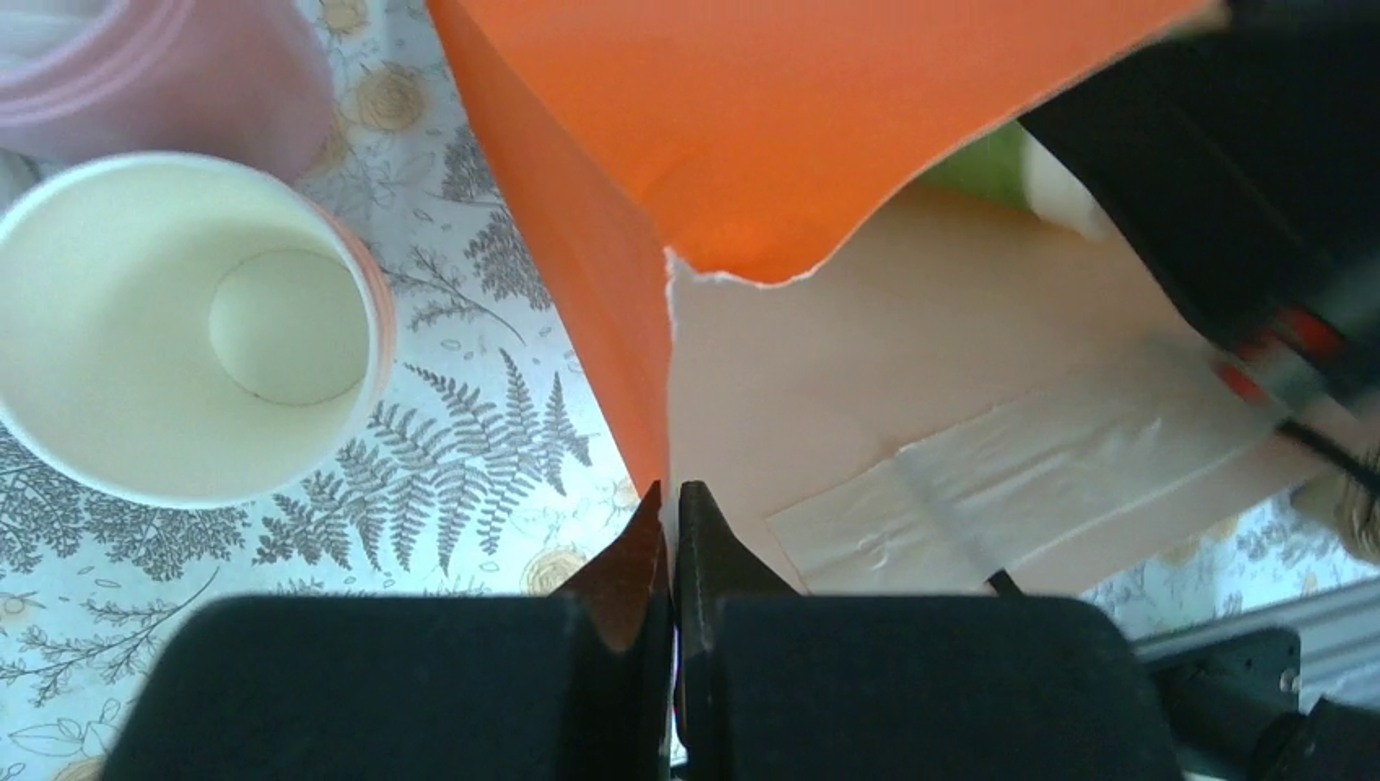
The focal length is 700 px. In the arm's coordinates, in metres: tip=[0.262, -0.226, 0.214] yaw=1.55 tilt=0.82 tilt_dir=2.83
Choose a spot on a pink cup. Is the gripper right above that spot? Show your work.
Pink cup: pixel (184, 74)
Going straight down, the gripper lands at: (565, 398)
Error right in the picture: about -0.114 m
Error up in the picture: about 0.101 m
Picture right, in the arm's axes = (cos(yaw), sin(yaw)) = (cos(1.55), sin(1.55)) = (0.021, 1.000)
Picture up, in the arm's axes = (-sin(yaw), cos(yaw)) = (-1.000, 0.021)
Move = error right * picture right + error up * picture up = -0.114 * (0.021, 1.000) + 0.101 * (-1.000, 0.021) = (-0.103, -0.112) m
Target = tip + move = (0.262, -0.226) + (-0.103, -0.112) = (0.159, -0.338) m
Length of the move = sqrt((-0.103)^2 + (-0.112)^2) = 0.152 m
Lined up (within 0.02 m)? 0.152 >= 0.02, so no
